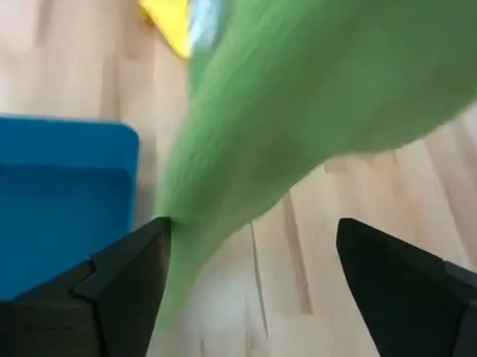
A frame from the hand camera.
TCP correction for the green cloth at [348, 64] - right by 0.6 inches, up by 2.1 inches
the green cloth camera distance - 2.8 inches
